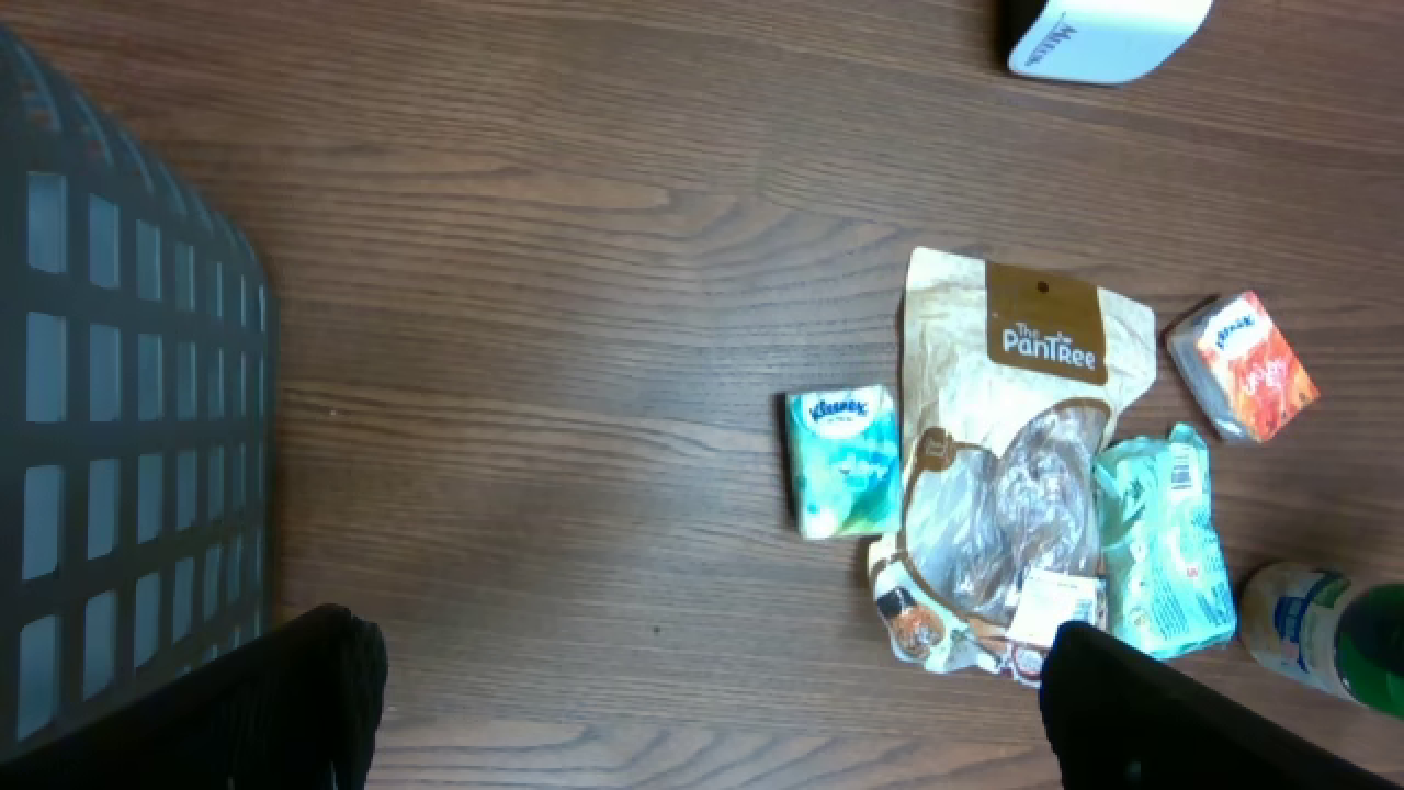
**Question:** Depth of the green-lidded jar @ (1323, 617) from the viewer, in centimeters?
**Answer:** Estimated at 37.7 cm.

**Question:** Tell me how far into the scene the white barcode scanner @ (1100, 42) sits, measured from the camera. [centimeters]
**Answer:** Depth: 38.1 cm.

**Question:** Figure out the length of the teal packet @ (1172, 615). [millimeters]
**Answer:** 119 mm, roughly.

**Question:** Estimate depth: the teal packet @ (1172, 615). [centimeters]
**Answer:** Its depth is about 38.6 cm.

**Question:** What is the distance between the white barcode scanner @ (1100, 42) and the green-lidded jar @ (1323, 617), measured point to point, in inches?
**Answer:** Close to 13.0 in.

